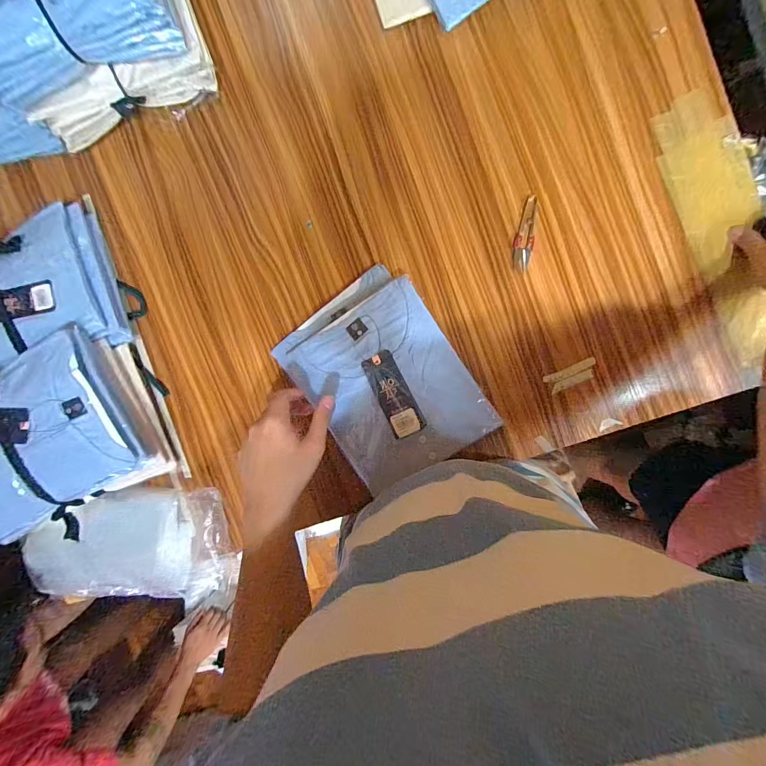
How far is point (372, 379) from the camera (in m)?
0.500
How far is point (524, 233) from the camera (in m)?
0.523
